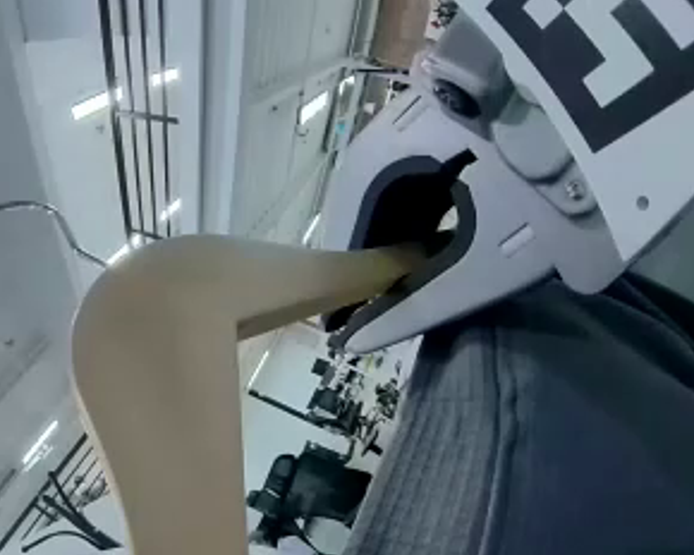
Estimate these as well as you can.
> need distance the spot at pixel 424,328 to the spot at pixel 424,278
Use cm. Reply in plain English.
Estimated: 2.2 cm.
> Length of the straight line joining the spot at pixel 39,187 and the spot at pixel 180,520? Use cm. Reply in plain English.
Roughly 589.3 cm.
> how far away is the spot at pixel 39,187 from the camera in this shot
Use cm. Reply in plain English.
397.0 cm.
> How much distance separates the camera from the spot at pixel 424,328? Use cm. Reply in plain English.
The depth is 16.6 cm.
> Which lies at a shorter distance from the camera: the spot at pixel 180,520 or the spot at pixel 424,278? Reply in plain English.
The spot at pixel 180,520 is closer.
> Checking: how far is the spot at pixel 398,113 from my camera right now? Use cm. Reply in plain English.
16.2 cm from the camera.
